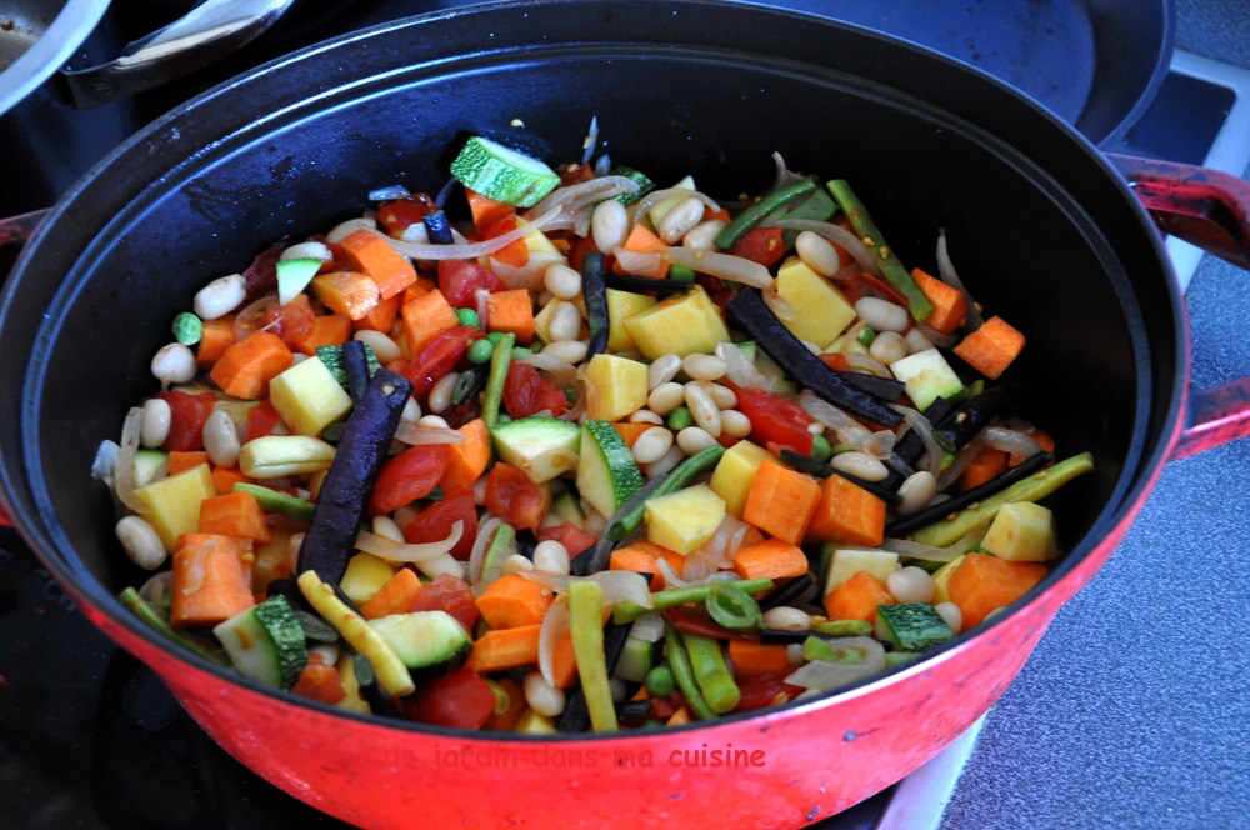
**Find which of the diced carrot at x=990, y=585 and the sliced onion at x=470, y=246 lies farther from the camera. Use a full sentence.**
When the diced carrot at x=990, y=585 and the sliced onion at x=470, y=246 are compared by camera distance, the farther is the sliced onion.

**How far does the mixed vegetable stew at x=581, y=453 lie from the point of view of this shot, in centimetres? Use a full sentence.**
From where the picture was taken, the mixed vegetable stew at x=581, y=453 is about 49.4 cm away.

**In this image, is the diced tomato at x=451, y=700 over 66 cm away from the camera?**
No.

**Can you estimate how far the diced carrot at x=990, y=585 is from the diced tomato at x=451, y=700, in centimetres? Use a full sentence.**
The direct distance between the diced tomato at x=451, y=700 and the diced carrot at x=990, y=585 works out to 14.5 cm.

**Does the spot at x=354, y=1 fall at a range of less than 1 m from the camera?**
Yes.

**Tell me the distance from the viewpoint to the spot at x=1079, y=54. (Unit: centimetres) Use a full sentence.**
Seen from the camera, the spot at x=1079, y=54 lies at a depth of 61.9 cm.

